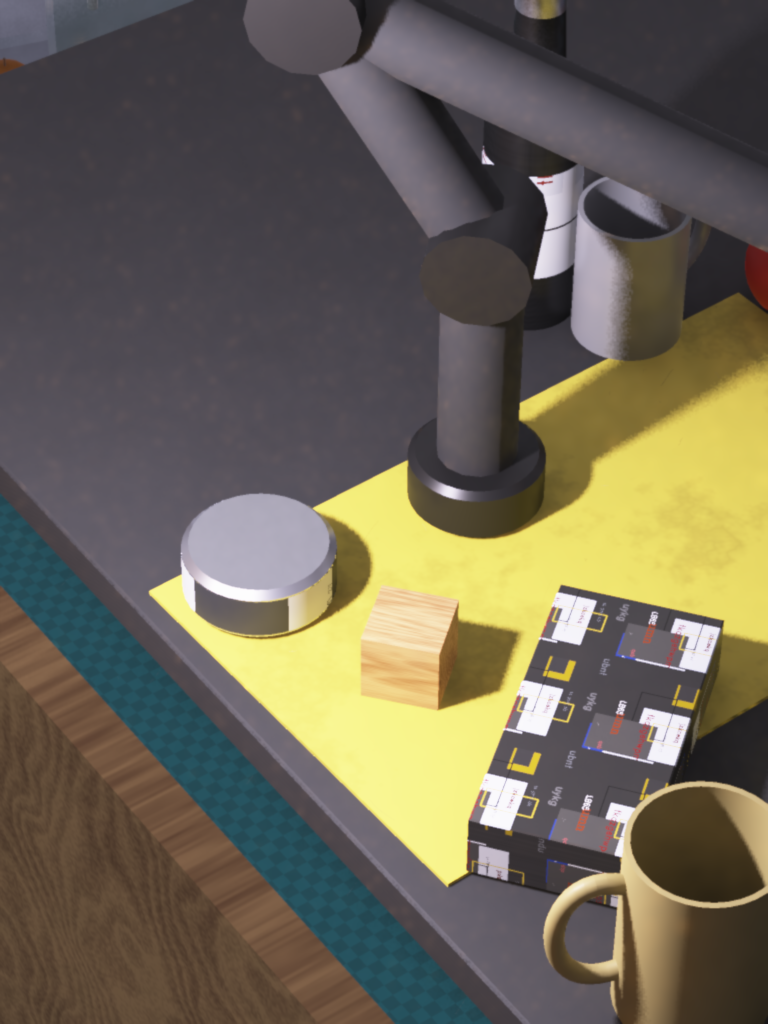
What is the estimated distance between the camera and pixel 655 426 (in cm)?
184.4

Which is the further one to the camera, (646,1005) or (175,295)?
(175,295)

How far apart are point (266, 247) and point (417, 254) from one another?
9.4cm

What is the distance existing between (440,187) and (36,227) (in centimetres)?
43.2

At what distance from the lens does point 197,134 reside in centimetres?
205.8

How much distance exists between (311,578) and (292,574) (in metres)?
0.010

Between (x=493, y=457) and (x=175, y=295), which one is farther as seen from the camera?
(x=175, y=295)

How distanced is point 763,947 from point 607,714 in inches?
7.38

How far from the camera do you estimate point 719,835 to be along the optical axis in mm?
1512

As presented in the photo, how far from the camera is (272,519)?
5.680 feet

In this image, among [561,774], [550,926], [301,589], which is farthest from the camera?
[301,589]

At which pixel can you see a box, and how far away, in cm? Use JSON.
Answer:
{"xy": [591, 737], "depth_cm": 160.6}

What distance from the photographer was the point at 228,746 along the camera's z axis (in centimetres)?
294.8

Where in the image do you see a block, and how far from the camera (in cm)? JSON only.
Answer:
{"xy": [409, 647], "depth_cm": 164.9}

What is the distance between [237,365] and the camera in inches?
74.25

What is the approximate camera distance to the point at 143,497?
1799 mm

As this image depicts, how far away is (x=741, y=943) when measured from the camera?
1.457 metres

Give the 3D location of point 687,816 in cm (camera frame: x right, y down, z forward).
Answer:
(14.5, 14.5, 150.4)

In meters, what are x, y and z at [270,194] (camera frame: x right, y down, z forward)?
(-0.072, -0.202, 2.011)
